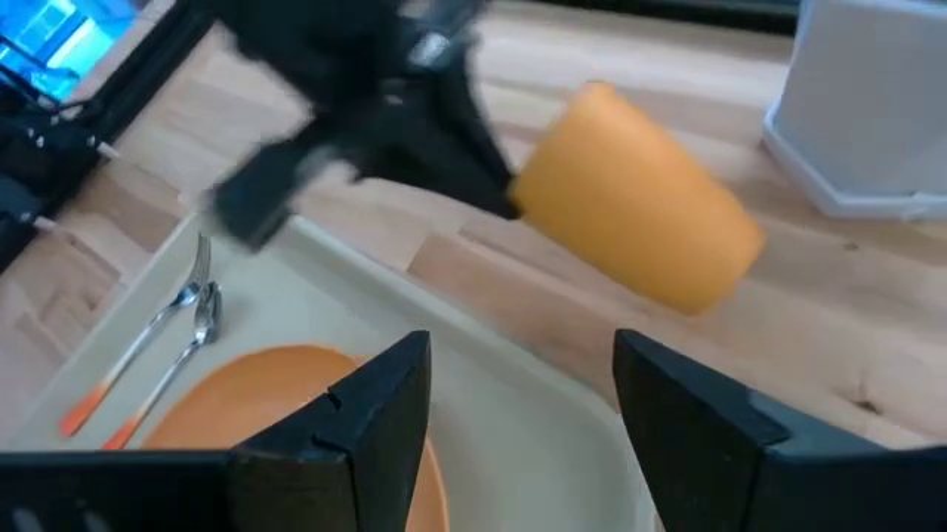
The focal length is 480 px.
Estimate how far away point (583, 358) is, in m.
0.295
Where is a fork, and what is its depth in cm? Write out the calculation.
Location: (77, 415)
Edge pixels: (73, 435), (211, 248)
Size in pixels = sqrt((211 - 73)^2 + (435 - 248)^2) = 232 px
Real size: about 19.1 cm
Depth = focal length * real size / size in pixels = 480 * 19.1 / 232 = 39.5 cm
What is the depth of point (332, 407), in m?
0.068
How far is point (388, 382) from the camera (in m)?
0.077
